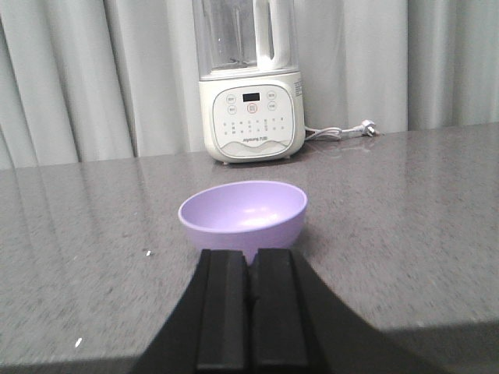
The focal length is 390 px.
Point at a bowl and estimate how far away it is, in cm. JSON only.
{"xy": [248, 216], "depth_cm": 45.2}
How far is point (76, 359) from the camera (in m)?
0.292
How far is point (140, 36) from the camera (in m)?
0.839
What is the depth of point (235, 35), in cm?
74.5
